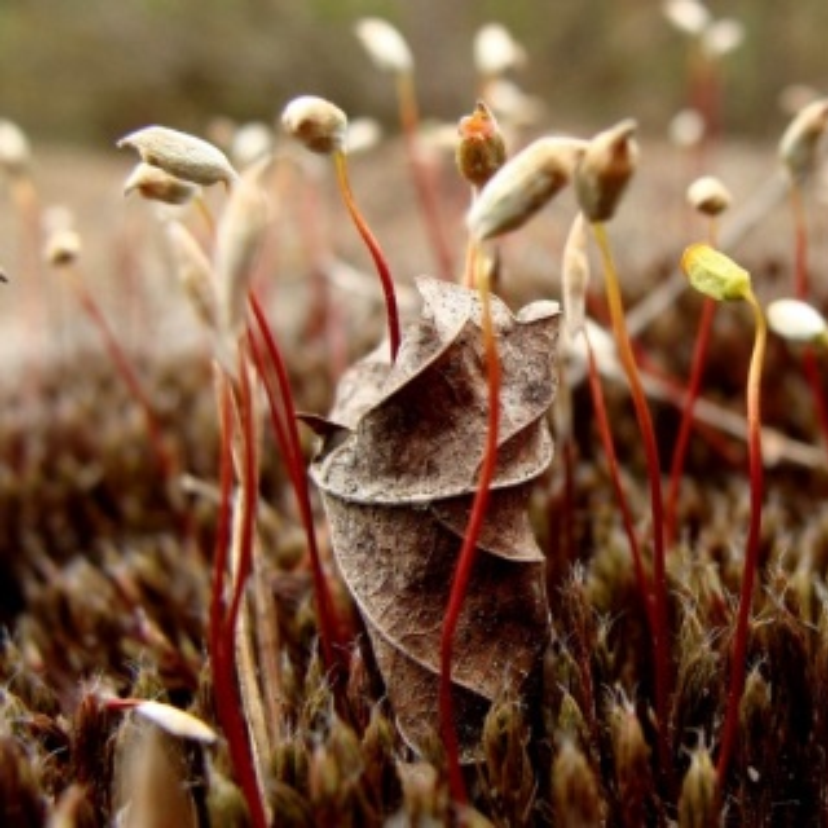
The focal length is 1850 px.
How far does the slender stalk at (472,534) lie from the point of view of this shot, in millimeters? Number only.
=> 96
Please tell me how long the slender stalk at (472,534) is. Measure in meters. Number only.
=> 0.029
